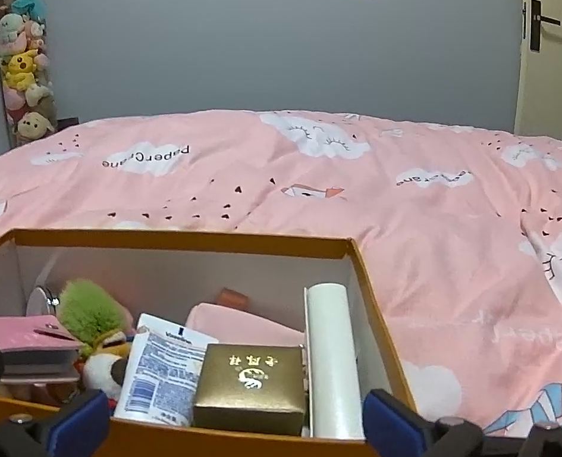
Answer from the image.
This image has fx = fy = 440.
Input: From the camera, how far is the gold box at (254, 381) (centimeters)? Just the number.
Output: 23.3
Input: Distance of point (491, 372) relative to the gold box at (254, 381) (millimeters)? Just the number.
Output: 175
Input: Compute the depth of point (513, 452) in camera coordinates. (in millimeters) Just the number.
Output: 80
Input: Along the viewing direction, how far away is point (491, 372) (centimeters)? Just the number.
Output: 28.2
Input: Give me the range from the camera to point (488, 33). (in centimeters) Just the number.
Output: 186.6
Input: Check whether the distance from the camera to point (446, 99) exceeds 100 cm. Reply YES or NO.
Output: YES.
